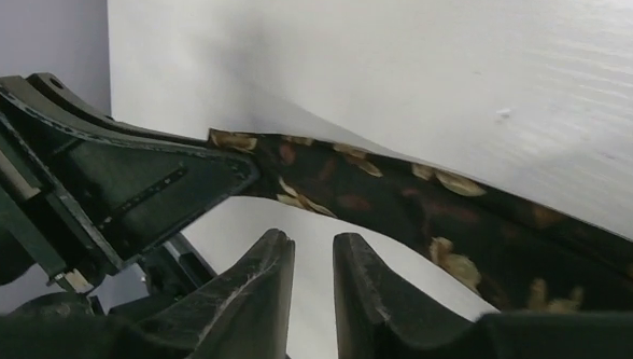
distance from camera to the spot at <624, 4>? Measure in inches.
5.0

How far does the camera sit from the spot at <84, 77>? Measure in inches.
21.6

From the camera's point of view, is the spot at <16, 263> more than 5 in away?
Yes.

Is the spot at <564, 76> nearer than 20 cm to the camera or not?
Yes.

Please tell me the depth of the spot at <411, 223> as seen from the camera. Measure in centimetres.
18.6

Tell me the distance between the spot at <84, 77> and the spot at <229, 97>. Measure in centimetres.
33.1

